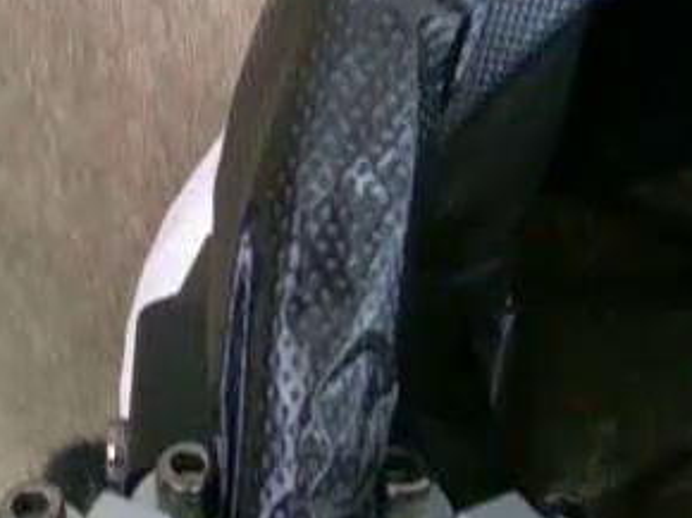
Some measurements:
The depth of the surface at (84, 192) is 0.34m.
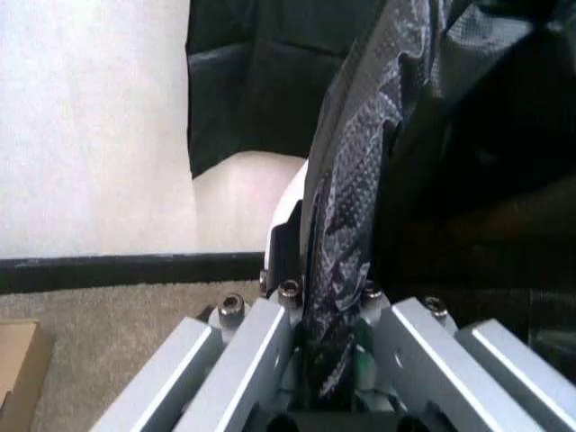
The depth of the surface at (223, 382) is 0.06m.
